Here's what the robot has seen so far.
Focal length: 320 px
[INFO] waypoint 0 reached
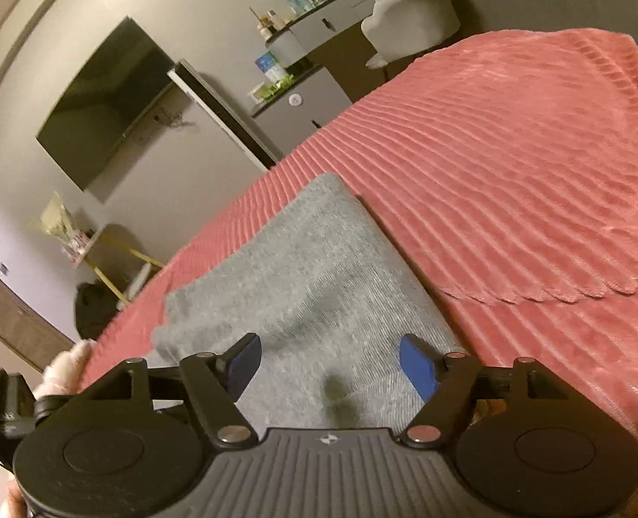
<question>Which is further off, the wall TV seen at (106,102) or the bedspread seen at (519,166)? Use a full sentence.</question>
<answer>Depth comparison of the wall TV seen at (106,102) and the bedspread seen at (519,166): the farther is the wall TV.</answer>
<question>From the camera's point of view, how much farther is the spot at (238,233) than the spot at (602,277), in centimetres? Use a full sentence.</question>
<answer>Relative to the spot at (602,277), the spot at (238,233) is further back by 35.9 cm.</answer>
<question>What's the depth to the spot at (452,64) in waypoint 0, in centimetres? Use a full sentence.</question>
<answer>The spot at (452,64) in waypoint 0 appears at a camera distance of 40.0 cm.</answer>
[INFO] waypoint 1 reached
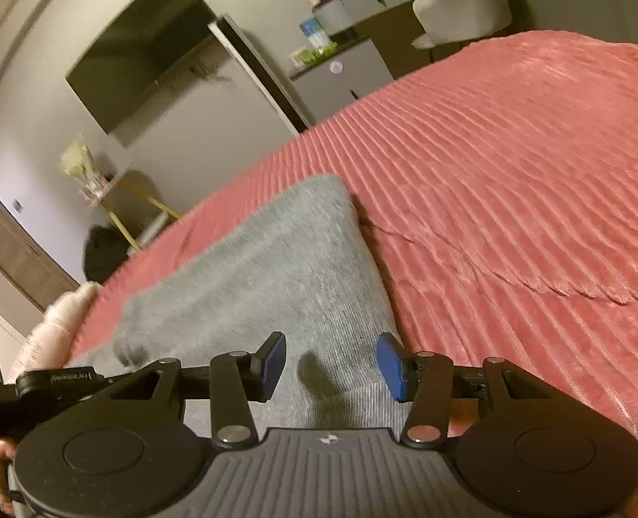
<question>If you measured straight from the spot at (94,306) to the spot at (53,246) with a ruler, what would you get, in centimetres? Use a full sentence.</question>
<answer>The spot at (94,306) and the spot at (53,246) are 219.7 cm apart.</answer>
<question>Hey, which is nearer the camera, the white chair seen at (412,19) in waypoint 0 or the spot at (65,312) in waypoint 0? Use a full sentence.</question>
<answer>Of the two, the white chair seen at (412,19) in waypoint 0 and the spot at (65,312) in waypoint 0, the one nearest the camera is the white chair seen at (412,19) in waypoint 0.</answer>
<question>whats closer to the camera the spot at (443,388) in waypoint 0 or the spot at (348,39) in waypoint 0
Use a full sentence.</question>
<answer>Looking at the spot at (443,388) in waypoint 0 and the spot at (348,39) in waypoint 0, what sits nearer the lens is the spot at (443,388) in waypoint 0.</answer>
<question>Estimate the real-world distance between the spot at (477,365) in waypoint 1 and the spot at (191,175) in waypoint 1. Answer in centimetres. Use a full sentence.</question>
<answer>The spot at (477,365) in waypoint 1 and the spot at (191,175) in waypoint 1 sit about 205.7 cm from each other.</answer>
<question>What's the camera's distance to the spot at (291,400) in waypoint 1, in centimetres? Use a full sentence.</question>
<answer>The camera sees the spot at (291,400) in waypoint 1 at a depth of 15.1 cm.</answer>
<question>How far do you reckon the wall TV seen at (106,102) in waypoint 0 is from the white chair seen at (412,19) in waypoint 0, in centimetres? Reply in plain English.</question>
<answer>Straight-line distance, the wall TV seen at (106,102) in waypoint 0 to the white chair seen at (412,19) in waypoint 0: 161.3 cm.</answer>
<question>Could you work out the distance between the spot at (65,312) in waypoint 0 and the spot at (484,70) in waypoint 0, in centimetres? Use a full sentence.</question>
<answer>From the spot at (65,312) in waypoint 0 to the spot at (484,70) in waypoint 0 it is 297.4 cm.</answer>
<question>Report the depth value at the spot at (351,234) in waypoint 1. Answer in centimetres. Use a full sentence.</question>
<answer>The estimated depth of the spot at (351,234) in waypoint 1 from the camera is 22.4 cm.</answer>
